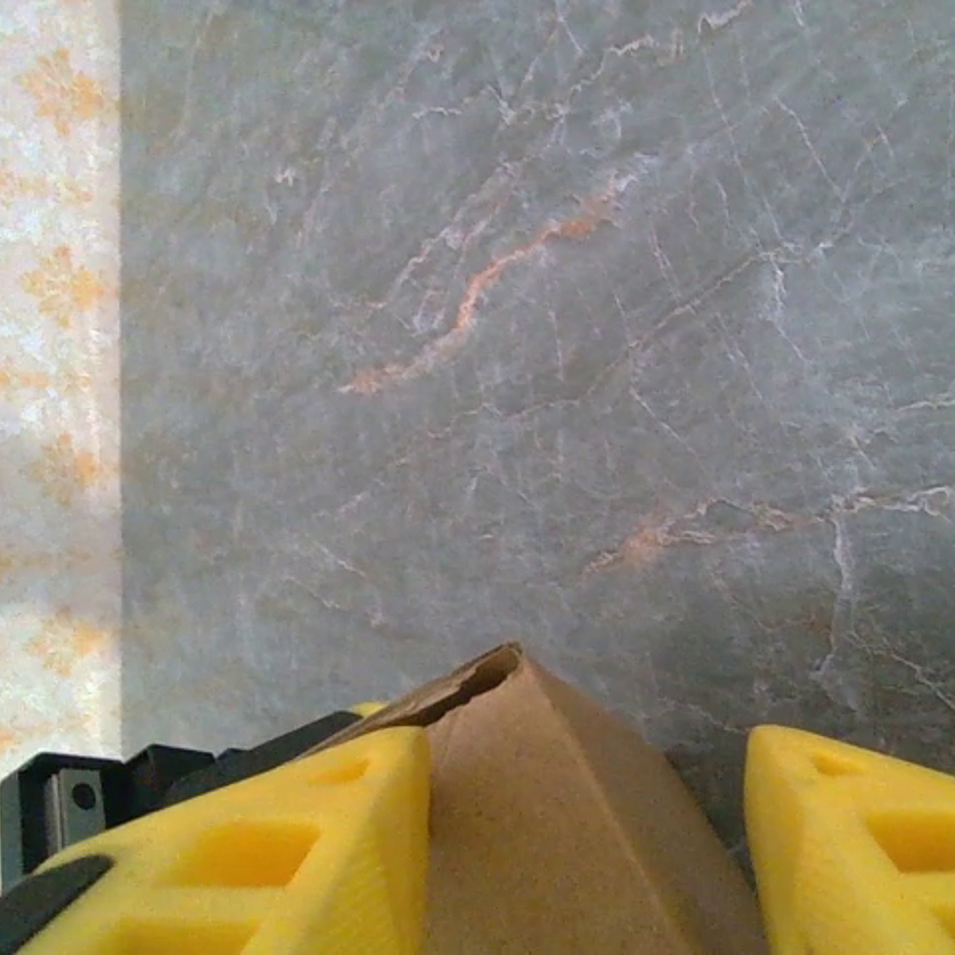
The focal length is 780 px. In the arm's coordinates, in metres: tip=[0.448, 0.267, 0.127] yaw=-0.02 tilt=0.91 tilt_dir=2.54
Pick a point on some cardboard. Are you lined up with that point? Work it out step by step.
Cardboard: pixel (572, 844)
Going straight down, the gripper lands at: (945, 634)
Gap right in the picture ≈ 0.004 m
Gap up in the picture ≈ -0.006 m
Picture right, in the arm's axes = (cos(yaw), sin(yaw)) = (cos(-0.02), sin(-0.02)) = (1.000, -0.020)
Picture up, in the arm's axes = (-sin(yaw), cos(yaw)) = (0.020, 1.000)
Move = gap right · picture right + gap up · picture up = 0.004 · (1.000, -0.020) + (-0.006) · (0.020, 1.000) = (0.004, -0.006) m
Target = tip + move = (0.448, 0.267) + (0.004, -0.006) = (0.452, 0.261) m
Distance to move = √(0.004² + (-0.006)²) = 0.007 m
Lined up (within 0.02 m)? 0.007 < 0.02, so yes
